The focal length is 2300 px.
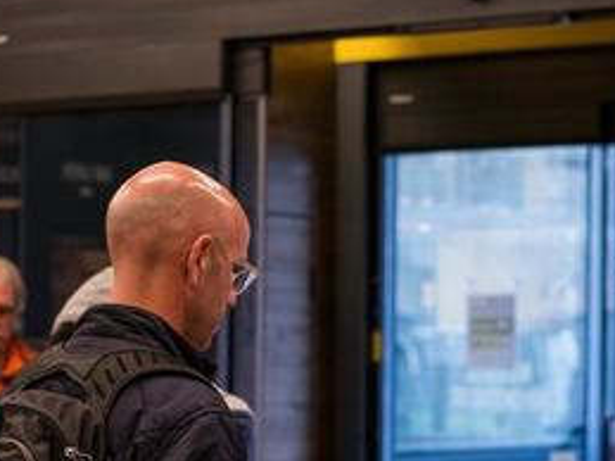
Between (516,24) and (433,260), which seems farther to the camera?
(433,260)

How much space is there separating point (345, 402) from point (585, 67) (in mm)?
1398

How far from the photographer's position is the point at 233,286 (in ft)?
10.0

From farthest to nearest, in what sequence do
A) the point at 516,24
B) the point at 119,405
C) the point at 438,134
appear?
1. the point at 438,134
2. the point at 516,24
3. the point at 119,405

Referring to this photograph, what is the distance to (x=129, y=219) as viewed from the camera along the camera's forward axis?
2978 mm

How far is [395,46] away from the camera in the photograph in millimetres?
8055

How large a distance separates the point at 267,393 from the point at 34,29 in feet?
4.72

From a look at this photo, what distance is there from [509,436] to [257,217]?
156cm

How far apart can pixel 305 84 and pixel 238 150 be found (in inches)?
29.9

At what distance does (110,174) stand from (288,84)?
705 mm

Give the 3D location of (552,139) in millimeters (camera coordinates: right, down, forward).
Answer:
(822, -307, 7774)

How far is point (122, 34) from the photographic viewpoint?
7477mm

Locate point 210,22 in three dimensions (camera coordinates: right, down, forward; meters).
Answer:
(-0.31, -0.65, 7.27)

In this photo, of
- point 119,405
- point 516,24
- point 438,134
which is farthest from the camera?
point 438,134

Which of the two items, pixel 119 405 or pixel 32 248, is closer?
pixel 119 405

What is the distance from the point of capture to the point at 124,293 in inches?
118

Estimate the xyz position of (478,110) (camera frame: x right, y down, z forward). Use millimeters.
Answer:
(586, -411, 7925)

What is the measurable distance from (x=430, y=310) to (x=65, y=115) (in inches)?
61.1

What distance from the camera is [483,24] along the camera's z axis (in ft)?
22.1

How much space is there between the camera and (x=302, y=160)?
26.0 feet

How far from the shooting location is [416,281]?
8.25 meters

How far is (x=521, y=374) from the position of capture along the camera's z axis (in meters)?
8.32
